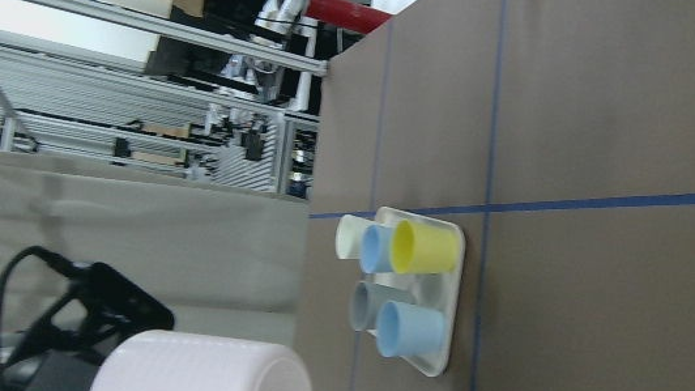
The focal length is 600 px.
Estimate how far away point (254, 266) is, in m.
1.98
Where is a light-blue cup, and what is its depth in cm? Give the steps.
Pixel: (410, 328)
Endpoints: (376, 328), (444, 328)
Apparent size = 444 - 376 = 68 px
Real size ≈ 9.6 cm
Distance = focal length × real size / apparent size = 600 × 9.6 / 68 = 84.7 cm
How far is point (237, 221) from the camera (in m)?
1.96
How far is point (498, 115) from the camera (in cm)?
82.5
